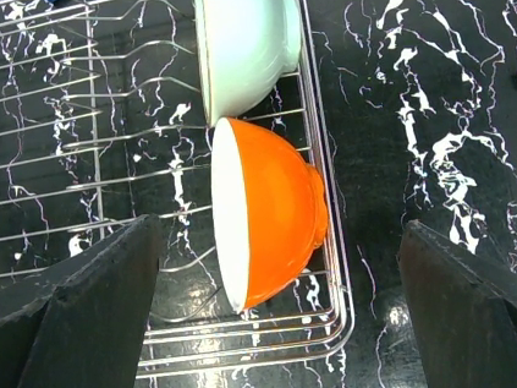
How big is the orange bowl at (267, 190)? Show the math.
Real span ≈ 9.6 cm
Opposite edges: (262, 127), (277, 292)
Span in pixels = √((277 − 262)² + (292 − 127)²) = 166 px
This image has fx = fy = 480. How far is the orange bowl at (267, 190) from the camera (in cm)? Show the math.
Depth = focal length × real span / span in pixels = 480 × 9.6 / 166 = 27.8 cm
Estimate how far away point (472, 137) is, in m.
0.36
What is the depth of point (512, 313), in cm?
7.8
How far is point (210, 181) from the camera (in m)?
0.39
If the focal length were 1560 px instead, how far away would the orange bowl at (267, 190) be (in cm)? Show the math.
Depth = focal length × real span / span in pixels = 1560 × 9.6 / 166 = 90.2 cm
